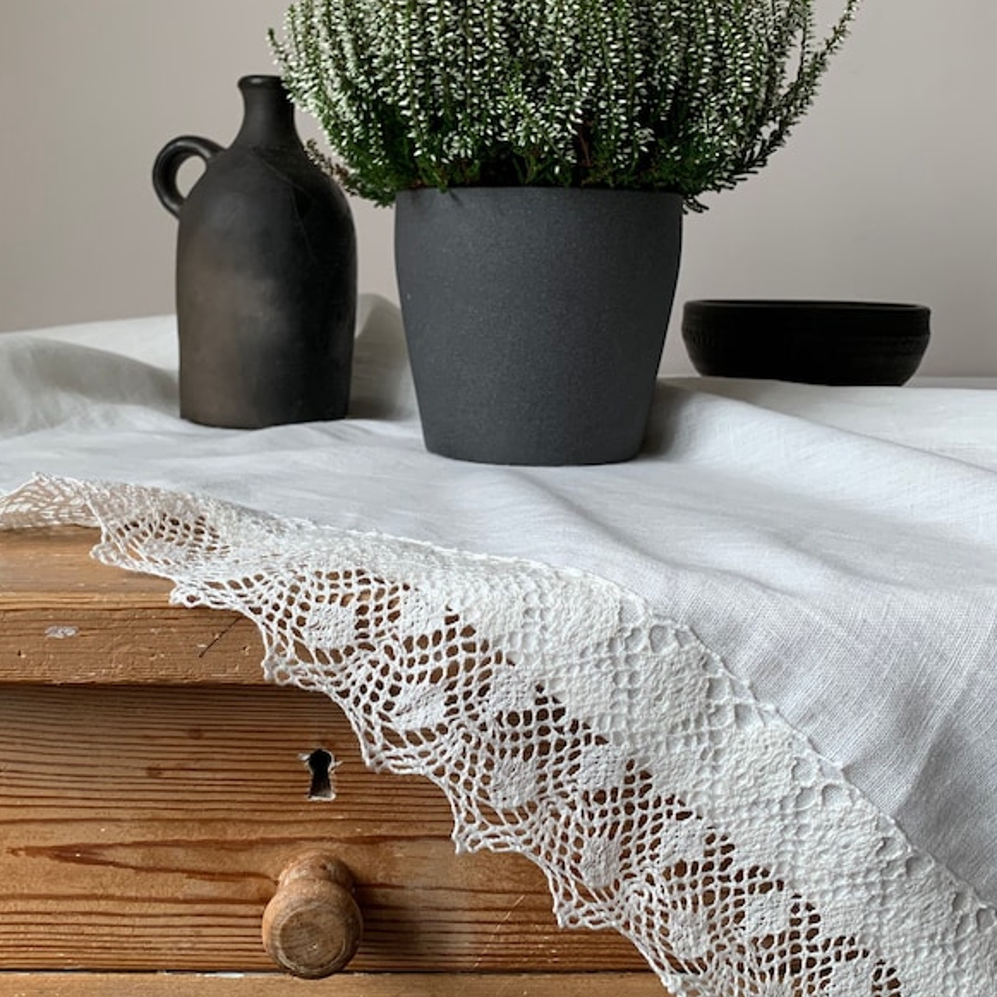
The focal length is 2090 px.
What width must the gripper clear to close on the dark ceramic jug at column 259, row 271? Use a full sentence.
From the image, the width of the dark ceramic jug at column 259, row 271 is estimated at 9.5cm.
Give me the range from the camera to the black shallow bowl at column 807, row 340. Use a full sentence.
Measured from the camera, the black shallow bowl at column 807, row 340 is 125.3cm away.
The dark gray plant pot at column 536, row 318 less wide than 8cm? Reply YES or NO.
NO
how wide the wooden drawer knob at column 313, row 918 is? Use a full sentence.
The wooden drawer knob at column 313, row 918 has a width of 5.0cm.
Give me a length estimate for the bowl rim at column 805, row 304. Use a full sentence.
Along its longest axis, the bowl rim at column 805, row 304 measures 15.0cm.
